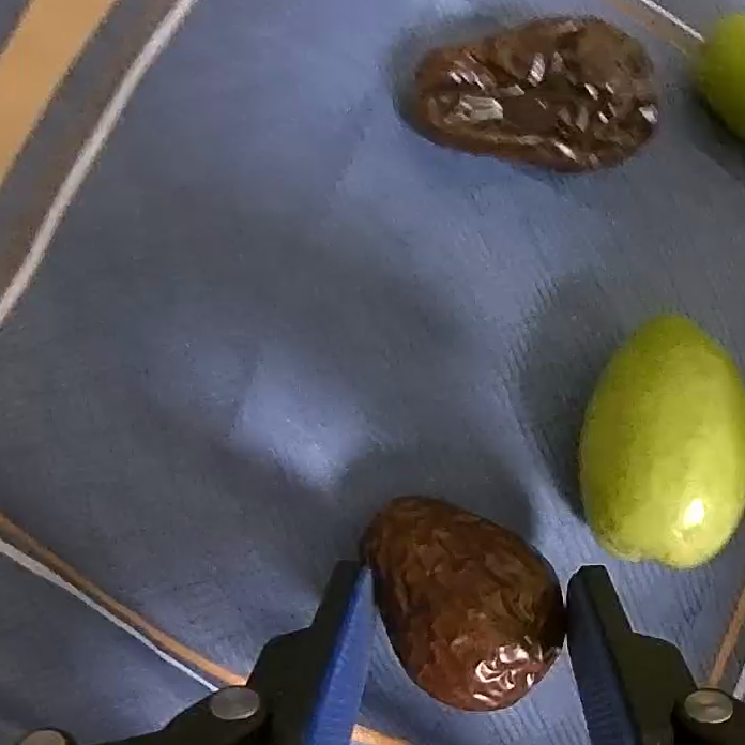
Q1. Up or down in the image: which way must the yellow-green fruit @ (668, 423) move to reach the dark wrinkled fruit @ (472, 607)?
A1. down

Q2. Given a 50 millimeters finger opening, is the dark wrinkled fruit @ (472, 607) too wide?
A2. no

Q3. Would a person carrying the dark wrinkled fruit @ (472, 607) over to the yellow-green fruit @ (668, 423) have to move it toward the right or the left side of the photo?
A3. right

